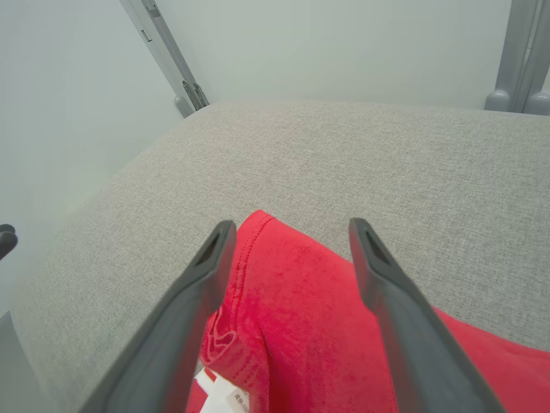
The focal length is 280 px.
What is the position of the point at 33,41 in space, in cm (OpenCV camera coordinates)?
(-66.2, -45.3, 75.2)

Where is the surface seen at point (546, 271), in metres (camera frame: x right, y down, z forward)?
(0.178, 0.043, 0.176)

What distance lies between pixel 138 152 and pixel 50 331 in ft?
2.626

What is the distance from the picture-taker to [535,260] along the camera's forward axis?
0.183 m

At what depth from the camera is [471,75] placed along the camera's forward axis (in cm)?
53.6

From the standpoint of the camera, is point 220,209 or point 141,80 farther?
point 141,80

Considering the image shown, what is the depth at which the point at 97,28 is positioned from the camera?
85.2 cm

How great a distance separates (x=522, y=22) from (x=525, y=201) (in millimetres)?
428

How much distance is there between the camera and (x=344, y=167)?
305 millimetres

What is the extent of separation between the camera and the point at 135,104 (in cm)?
97.2

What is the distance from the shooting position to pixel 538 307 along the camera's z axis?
0.165 meters

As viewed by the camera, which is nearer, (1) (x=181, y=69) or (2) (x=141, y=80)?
(2) (x=141, y=80)

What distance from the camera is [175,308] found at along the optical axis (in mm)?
70

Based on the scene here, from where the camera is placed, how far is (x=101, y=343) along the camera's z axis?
0.270m

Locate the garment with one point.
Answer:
(304,303)

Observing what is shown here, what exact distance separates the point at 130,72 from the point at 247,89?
15.46 inches

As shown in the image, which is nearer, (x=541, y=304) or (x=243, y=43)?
(x=541, y=304)

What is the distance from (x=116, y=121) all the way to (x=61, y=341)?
0.834m
